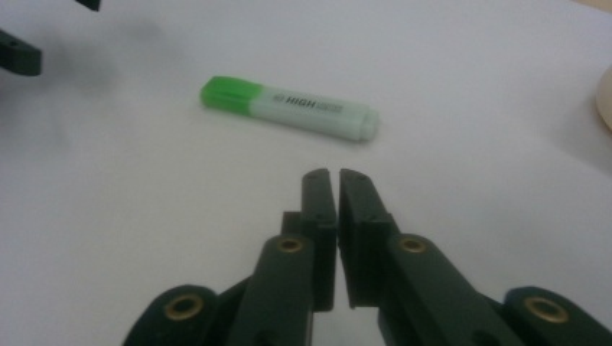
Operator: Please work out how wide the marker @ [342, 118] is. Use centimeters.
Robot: About 2.4 cm, judging by the image.
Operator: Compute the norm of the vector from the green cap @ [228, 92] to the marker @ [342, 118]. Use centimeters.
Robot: About 8.1 cm apart.
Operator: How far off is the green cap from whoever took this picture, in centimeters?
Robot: Somewhere near 21.6 cm.
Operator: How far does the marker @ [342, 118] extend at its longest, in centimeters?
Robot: Around 12.2 cm long.
